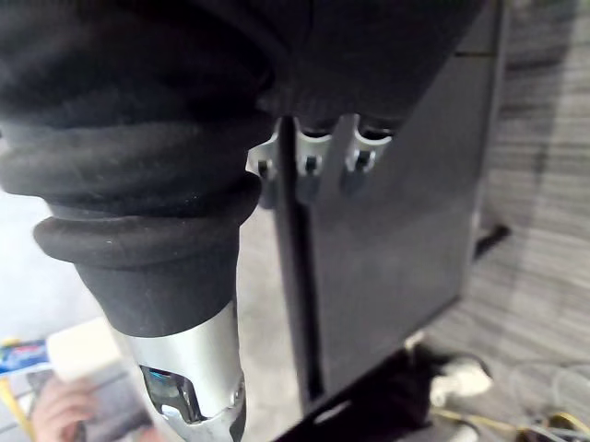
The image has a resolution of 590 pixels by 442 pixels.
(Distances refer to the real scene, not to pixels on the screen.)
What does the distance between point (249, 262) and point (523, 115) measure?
59.2cm

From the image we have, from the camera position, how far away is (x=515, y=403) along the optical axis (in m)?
0.723

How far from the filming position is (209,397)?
0.250 feet

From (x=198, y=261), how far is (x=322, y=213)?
0.782 feet

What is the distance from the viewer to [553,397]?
2.088 ft

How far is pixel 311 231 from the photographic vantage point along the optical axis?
0.954 ft

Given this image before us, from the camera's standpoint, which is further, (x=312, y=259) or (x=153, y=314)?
(x=312, y=259)

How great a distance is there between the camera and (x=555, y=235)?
0.534 metres

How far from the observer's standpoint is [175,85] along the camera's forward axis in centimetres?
4.3

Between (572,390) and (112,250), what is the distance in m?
0.923

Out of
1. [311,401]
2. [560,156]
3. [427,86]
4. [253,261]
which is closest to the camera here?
[427,86]

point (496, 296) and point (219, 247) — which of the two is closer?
point (219, 247)

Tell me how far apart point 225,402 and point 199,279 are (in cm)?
4.2

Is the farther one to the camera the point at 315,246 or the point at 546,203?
the point at 546,203

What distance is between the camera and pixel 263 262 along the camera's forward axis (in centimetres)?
26.9

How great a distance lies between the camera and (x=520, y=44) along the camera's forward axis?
0.482 meters

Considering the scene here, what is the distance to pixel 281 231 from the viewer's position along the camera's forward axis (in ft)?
0.887

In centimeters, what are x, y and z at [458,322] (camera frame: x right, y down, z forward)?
(48.2, 25.8, 79.1)

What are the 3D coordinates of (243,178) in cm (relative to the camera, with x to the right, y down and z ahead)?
(-1.1, -1.3, 6.6)

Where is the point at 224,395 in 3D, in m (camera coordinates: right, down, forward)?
(-0.018, 0.047, 0.079)

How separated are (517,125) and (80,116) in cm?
70.1

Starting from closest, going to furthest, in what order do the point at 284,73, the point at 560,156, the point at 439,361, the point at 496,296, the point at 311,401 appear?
the point at 284,73, the point at 311,401, the point at 560,156, the point at 496,296, the point at 439,361

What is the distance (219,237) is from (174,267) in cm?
1.1
